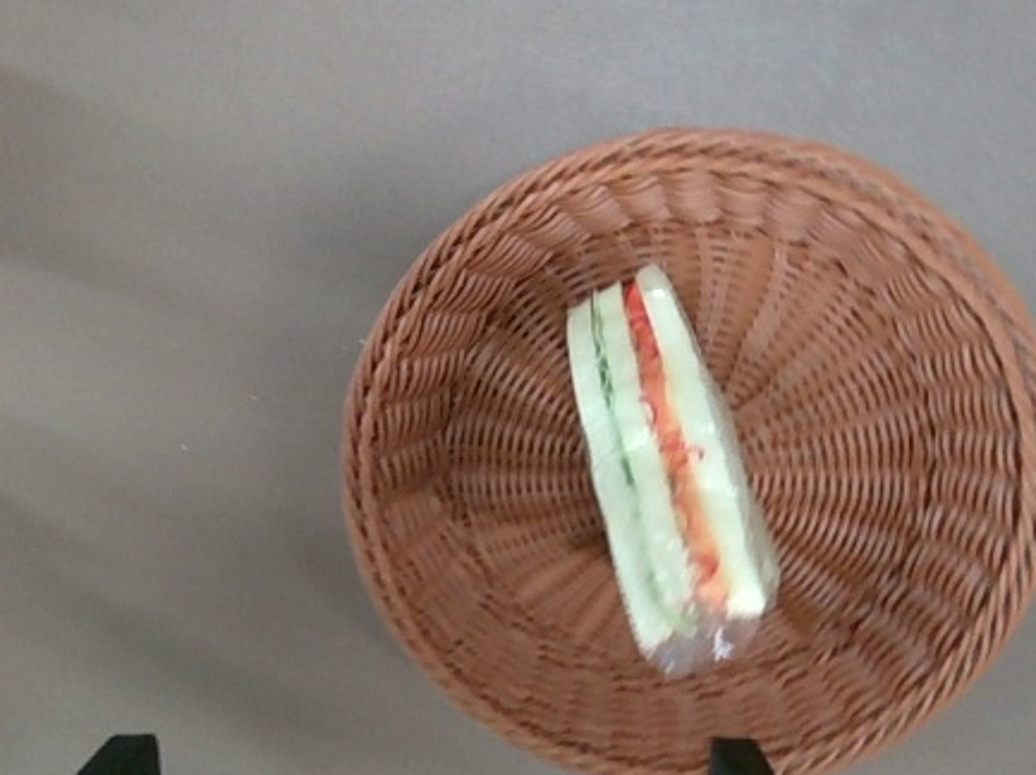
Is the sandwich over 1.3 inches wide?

Yes.

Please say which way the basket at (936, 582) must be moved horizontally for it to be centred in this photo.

left

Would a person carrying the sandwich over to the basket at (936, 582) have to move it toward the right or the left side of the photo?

right

